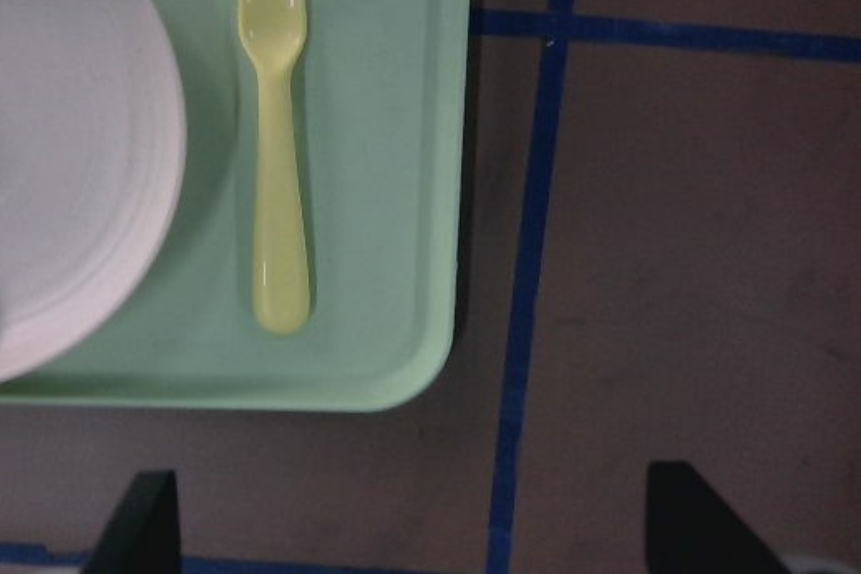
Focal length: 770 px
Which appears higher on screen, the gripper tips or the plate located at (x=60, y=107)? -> The plate located at (x=60, y=107) is higher in the photo.
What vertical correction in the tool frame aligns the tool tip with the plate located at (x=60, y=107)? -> Shift 3.2 inches up.
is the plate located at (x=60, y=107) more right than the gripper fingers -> nope
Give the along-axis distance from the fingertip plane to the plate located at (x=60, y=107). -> Looks like 5.6 inches.
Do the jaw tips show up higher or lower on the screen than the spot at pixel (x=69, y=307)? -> In the 2D image, the jaw tips appear lower than the spot at pixel (x=69, y=307).
